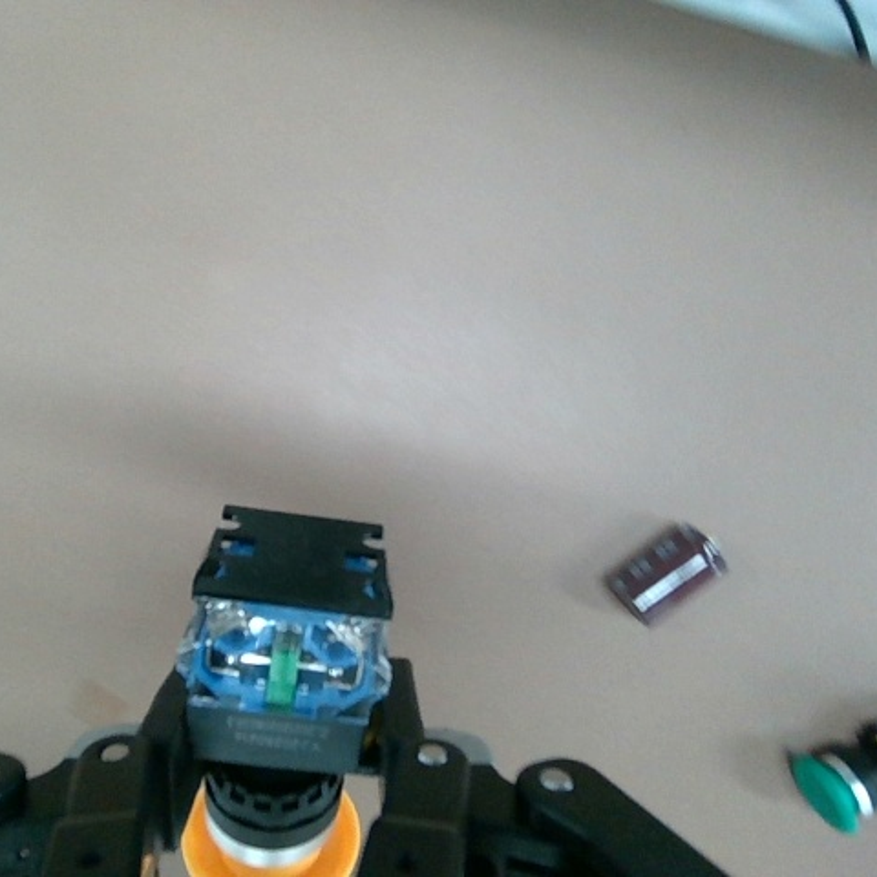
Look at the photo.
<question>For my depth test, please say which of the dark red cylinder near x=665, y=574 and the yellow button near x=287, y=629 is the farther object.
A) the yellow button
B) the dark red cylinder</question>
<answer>B)</answer>
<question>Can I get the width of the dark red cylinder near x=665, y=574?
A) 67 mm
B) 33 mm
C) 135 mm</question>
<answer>B)</answer>
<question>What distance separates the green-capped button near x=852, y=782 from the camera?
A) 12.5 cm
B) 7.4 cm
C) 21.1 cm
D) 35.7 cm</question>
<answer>D)</answer>
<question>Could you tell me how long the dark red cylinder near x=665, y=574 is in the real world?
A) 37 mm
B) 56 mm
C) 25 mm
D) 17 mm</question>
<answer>B)</answer>
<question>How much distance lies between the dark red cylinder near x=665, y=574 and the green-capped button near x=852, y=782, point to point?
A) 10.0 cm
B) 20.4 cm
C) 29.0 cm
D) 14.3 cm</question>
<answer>D)</answer>
